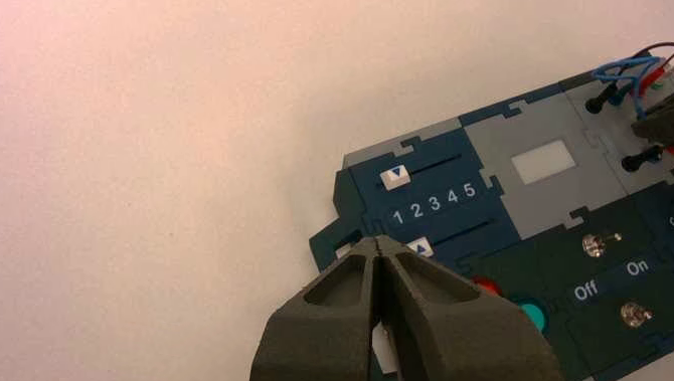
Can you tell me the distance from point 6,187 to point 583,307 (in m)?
0.506

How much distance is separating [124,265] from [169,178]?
0.089 m

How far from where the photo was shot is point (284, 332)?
0.080 metres

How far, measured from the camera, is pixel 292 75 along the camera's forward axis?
1.513 ft

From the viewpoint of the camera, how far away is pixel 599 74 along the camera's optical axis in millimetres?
375

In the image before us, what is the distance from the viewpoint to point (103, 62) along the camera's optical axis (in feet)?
1.492

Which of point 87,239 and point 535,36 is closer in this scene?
point 87,239

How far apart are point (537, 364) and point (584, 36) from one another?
542mm

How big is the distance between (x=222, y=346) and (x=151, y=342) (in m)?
0.061

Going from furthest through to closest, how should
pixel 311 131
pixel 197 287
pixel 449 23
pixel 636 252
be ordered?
pixel 449 23
pixel 311 131
pixel 197 287
pixel 636 252

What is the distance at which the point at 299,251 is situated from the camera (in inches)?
15.98

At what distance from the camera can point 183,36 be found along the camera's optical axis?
18.47 inches

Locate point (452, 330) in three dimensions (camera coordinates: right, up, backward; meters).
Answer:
(0.021, -0.025, -0.078)

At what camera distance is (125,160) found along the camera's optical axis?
1.392ft

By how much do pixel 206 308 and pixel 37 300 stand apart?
0.145 metres

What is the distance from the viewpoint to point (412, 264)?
11.1 cm

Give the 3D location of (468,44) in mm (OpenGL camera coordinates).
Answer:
(149, 166, -484)

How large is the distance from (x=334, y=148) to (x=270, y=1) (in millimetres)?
194

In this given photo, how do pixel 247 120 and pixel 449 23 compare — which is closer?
pixel 247 120

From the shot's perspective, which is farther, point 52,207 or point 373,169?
point 52,207

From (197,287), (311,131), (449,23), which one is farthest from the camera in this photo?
(449,23)

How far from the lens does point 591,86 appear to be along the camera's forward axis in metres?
0.372

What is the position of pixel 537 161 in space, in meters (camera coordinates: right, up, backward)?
(0.163, 0.024, -0.348)
